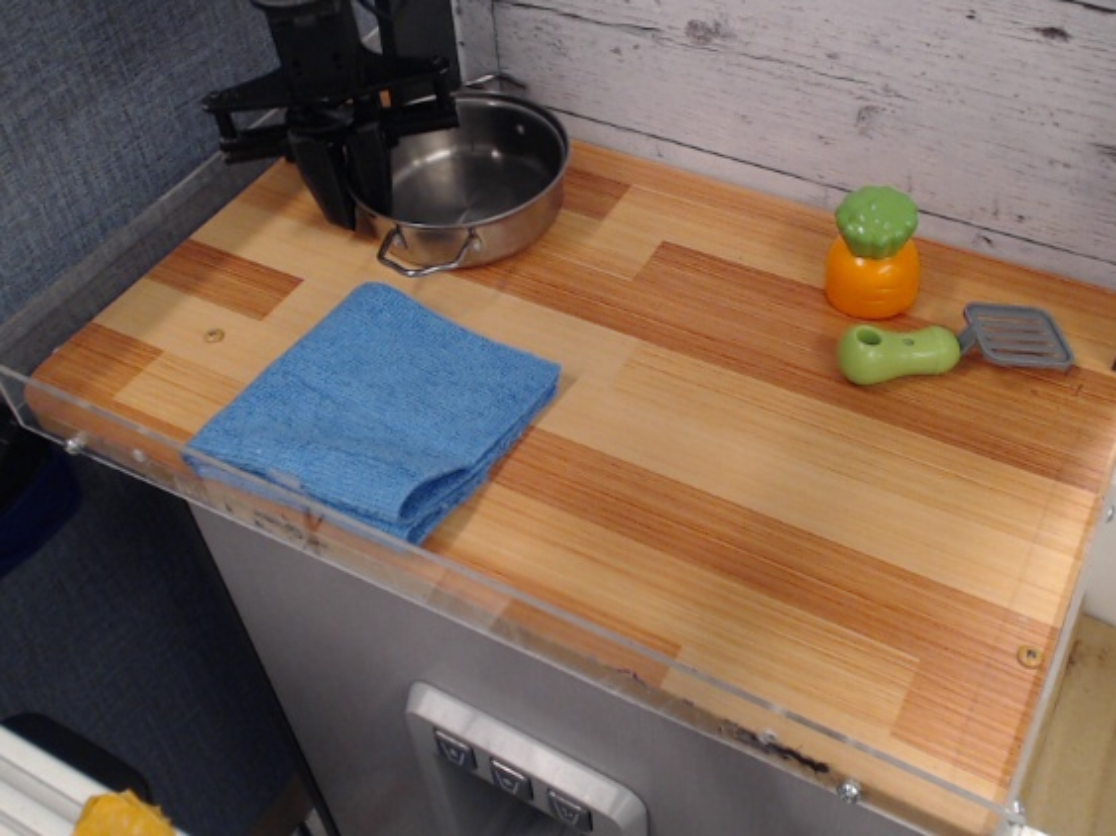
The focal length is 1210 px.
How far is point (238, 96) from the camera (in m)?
0.498
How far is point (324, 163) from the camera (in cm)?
51.0
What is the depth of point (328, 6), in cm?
46.2
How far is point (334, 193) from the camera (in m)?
0.521
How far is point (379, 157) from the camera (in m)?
0.512
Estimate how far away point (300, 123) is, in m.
0.505
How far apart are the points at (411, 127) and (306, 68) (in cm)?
5.2
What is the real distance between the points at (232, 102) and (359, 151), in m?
0.054
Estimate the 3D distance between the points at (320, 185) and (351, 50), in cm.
6.2
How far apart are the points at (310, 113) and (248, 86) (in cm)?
2.7
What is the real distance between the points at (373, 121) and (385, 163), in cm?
1.9
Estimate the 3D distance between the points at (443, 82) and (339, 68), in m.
0.044
